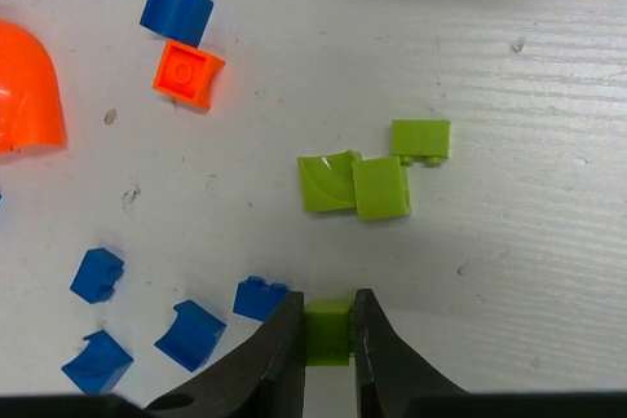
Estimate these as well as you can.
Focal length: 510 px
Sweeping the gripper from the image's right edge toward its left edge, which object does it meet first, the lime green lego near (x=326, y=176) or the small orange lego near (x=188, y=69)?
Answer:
the lime green lego
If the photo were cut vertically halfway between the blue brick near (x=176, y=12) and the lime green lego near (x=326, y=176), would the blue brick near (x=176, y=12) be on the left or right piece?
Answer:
left
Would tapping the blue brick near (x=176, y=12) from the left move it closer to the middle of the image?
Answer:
yes
